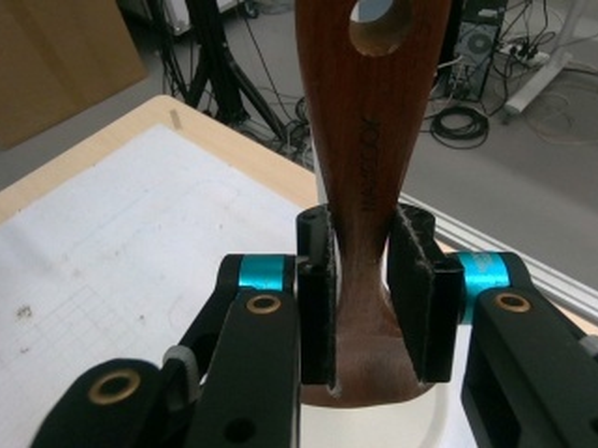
Point (x=279, y=239) sits deeper in the scene than point (x=357, y=112), by 47.0 cm.
Checking point (x=309, y=320) against point (x=354, y=224), the one with less depth is point (x=309, y=320).
The distance of point (x=357, y=112) from the spoon seen at (x=370, y=140) is about 0.7 cm.
Between point (x=544, y=105) and the spoon seen at (x=370, y=140), the lens is nearest to the spoon seen at (x=370, y=140).
Ranking point (x=354, y=183) and point (x=19, y=275) by depth, the farther comes out as point (x=19, y=275).
The distance separating point (x=354, y=224) and point (x=354, y=183) is roughly 1.3 cm.
